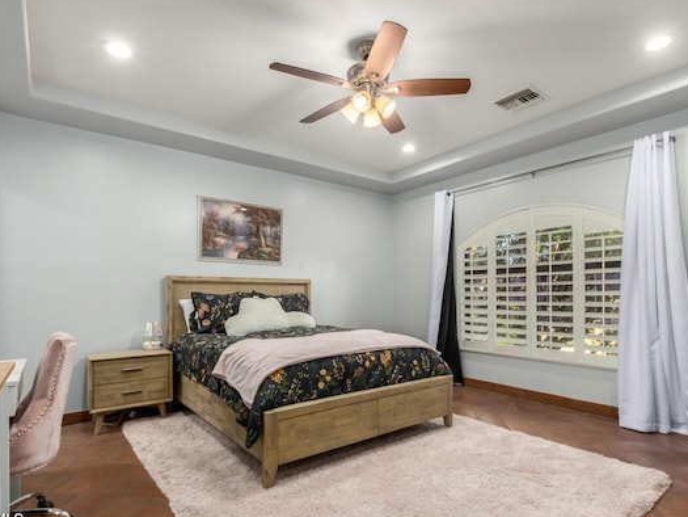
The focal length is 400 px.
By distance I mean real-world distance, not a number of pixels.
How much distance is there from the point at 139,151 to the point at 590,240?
4424 millimetres

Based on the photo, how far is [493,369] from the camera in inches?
176

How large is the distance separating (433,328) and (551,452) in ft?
7.55

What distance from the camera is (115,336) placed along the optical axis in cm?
371

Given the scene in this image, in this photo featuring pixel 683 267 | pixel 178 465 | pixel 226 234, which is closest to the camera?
pixel 178 465

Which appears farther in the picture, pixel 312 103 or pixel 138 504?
pixel 312 103

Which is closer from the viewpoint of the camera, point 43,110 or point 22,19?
point 22,19

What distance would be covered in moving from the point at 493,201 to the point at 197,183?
131 inches

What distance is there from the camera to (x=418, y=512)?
1.99 m

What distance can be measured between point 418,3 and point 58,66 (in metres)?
2.54

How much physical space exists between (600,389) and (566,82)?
8.84ft

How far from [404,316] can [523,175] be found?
97.8 inches

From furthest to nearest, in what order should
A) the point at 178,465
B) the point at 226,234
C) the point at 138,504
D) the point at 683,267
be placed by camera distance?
the point at 226,234 > the point at 683,267 > the point at 178,465 > the point at 138,504

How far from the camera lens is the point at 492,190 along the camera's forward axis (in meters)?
4.61

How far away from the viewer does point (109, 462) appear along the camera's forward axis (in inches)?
104

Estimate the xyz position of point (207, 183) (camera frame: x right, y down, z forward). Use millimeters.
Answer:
(-1472, -813, 4319)

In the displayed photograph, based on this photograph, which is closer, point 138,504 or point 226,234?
point 138,504

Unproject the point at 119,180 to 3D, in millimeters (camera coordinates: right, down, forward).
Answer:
(-2129, -740, 3813)

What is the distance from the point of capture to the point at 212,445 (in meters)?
2.89

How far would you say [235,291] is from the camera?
171 inches

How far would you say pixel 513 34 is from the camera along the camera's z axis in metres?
2.49

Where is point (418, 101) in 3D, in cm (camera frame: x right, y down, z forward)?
(64, -134, 339)

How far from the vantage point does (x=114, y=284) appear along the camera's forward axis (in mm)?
3731
